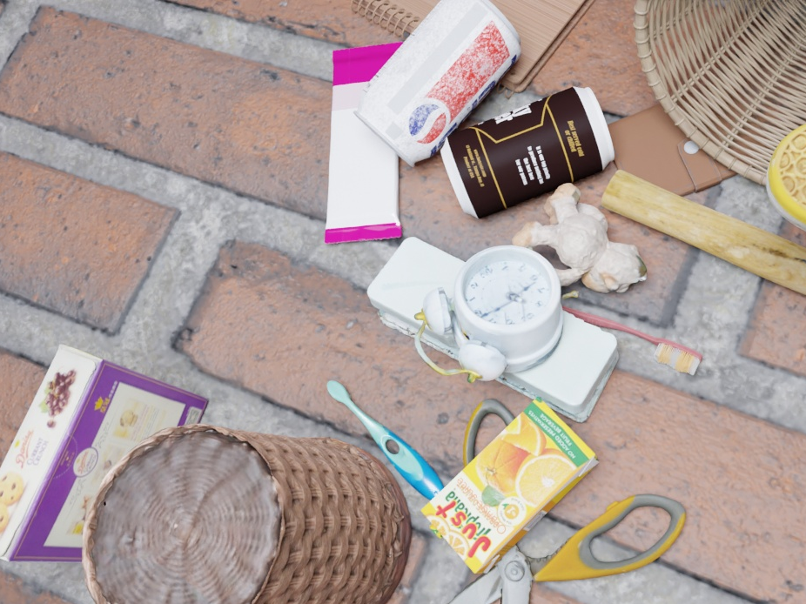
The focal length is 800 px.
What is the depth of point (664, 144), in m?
0.651
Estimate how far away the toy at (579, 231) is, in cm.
62.6
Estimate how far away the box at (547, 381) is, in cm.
62.5
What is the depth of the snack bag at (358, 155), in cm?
71.6
